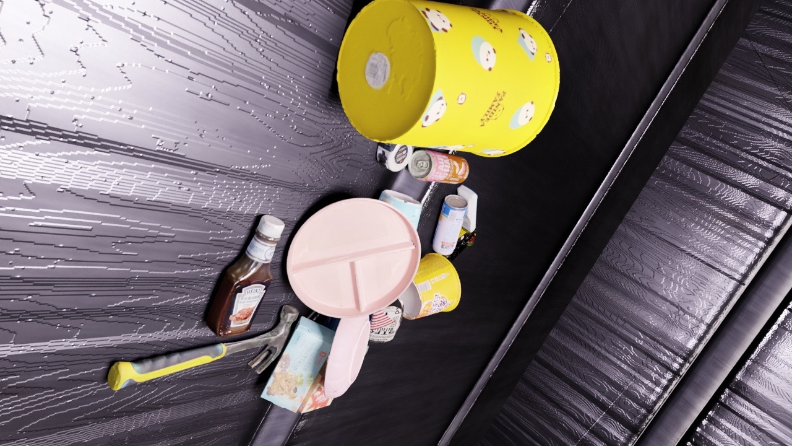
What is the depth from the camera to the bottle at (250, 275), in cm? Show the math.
Opposite edges: (275, 217), (219, 336)
Real size across the view: about 20.0 cm
Size in the image = sqrt((275 - 219)^2 + (336 - 217)^2) = 132 px
Focal length: about 570 px
Distance from the camera = focal length * real size / size in the image = 570 * 20.0 / 132 = 86.4 cm
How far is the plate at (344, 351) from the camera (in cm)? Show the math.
Opposite edges: (357, 316), (335, 398)
Real size across the view: about 15.9 cm
Size in the image = sqrt((357 - 335)^2 + (398 - 316)^2) = 85 px
Distance from the camera = focal length * real size / size in the image = 570 * 15.9 / 85 = 106.6 cm
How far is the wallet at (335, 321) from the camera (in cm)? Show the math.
Opposite edges: (322, 323), (369, 322)
Real size across the view: about 9.8 cm
Size in the image = sqrt((369 - 322)^2 + (323 - 322)^2) = 47 px
Distance from the camera = focal length * real size / size in the image = 570 * 9.8 / 47 = 118.9 cm
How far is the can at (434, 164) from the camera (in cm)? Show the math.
Opposite edges: (408, 163), (469, 173)
Real size across the view: about 12.0 cm
Size in the image = sqrt((469 - 408)^2 + (173 - 163)^2) = 62 px
Distance from the camera = focal length * real size / size in the image = 570 * 12.0 / 62 = 110.3 cm
